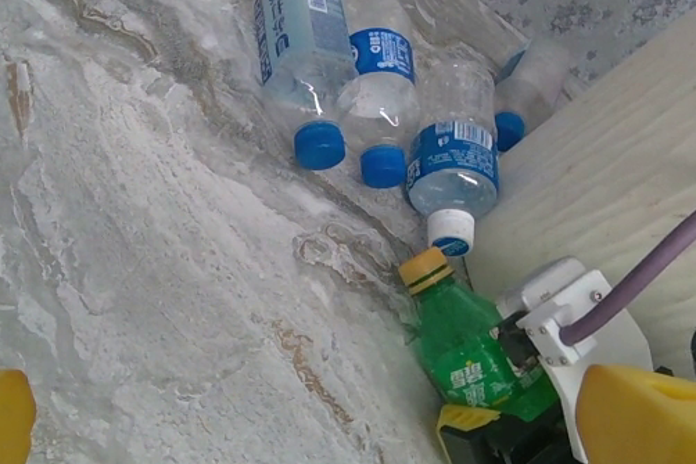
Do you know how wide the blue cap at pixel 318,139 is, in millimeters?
The blue cap at pixel 318,139 has a width of 32 millimeters.
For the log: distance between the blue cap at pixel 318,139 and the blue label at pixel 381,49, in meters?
The distance from the blue cap at pixel 318,139 to the blue label at pixel 381,49 is 0.097 meters.
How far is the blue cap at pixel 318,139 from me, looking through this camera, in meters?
The distance from the camera to the blue cap at pixel 318,139 is 0.344 meters.
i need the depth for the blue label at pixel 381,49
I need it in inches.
The camera sees the blue label at pixel 381,49 at a depth of 15.4 inches.
